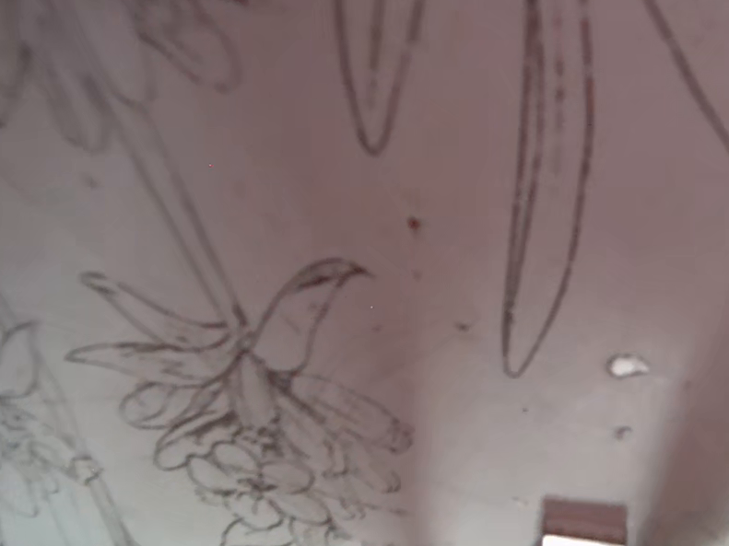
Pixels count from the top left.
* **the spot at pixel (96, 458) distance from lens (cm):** 11.4
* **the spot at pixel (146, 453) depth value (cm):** 10.9
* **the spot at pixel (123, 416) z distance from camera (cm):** 10.6
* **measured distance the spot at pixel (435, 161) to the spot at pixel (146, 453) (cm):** 7.1
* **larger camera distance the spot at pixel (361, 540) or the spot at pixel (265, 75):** spot at pixel (361, 540)
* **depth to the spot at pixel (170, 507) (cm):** 11.5
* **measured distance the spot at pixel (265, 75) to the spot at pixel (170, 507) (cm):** 7.7
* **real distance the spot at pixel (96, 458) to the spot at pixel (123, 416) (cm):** 1.4
